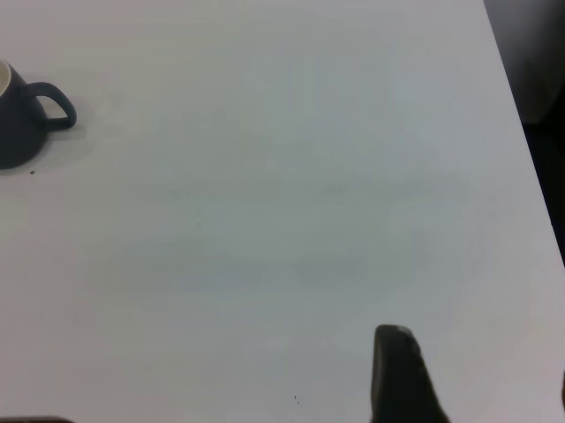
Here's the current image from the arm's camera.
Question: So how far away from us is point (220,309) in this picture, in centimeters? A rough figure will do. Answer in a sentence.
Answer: The camera is separated from point (220,309) by 49 centimeters.

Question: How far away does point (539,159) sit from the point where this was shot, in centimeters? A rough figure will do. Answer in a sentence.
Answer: Point (539,159) appears at a camera distance of 75 centimeters.

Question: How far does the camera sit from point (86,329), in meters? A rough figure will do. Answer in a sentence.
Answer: Point (86,329) lies at roughly 0.48 meters from the camera.

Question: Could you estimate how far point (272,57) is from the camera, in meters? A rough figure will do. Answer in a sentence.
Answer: Seen from the camera, point (272,57) lies at a depth of 0.64 meters.

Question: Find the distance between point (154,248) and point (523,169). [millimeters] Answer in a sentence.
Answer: Point (154,248) and point (523,169) sit about 382 millimeters from each other.

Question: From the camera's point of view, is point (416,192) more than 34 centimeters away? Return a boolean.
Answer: true

